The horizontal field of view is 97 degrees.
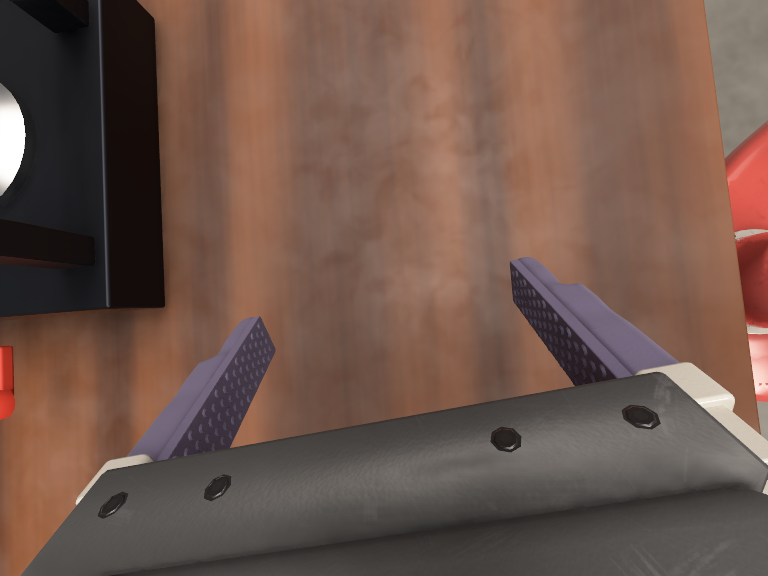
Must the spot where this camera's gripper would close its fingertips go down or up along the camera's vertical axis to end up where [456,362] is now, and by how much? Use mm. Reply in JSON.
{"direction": "down", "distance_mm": 39}

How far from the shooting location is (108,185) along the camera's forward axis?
0.683ft

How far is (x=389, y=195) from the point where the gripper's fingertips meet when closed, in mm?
104

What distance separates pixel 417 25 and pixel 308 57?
78 millimetres

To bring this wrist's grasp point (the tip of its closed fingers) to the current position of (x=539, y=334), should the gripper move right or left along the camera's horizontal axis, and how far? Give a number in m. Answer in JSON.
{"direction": "right", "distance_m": 0.055}

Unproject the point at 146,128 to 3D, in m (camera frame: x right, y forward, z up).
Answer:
(-0.168, 0.241, 0.113)

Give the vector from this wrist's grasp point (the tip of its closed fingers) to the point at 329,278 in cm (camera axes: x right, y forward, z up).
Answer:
(-3.8, 7.9, 1.5)

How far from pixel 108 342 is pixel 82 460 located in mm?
88

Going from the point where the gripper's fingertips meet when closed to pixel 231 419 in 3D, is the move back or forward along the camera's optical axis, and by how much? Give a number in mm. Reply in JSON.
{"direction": "back", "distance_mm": 35}

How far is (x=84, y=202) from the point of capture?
8.17 inches

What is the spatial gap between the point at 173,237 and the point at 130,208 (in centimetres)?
3.2

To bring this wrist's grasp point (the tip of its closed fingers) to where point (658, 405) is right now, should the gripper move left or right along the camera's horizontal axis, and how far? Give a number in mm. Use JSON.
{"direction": "right", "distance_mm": 43}

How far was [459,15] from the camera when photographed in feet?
0.748

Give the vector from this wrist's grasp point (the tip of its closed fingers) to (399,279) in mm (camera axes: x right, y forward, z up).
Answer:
(10, 73, 15)

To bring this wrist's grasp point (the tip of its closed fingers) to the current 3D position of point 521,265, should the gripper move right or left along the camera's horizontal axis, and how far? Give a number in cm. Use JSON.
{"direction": "right", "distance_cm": 5.4}

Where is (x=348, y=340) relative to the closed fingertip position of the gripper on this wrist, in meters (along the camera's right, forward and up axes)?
(-0.024, 0.075, -0.026)

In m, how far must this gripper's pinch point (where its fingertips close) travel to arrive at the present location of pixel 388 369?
0.084

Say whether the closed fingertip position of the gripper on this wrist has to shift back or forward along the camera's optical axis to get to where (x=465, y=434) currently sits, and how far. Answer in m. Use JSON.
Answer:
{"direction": "back", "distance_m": 0.095}

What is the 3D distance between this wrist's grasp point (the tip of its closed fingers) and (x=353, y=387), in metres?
0.095

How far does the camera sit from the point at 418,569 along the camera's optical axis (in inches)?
1.63
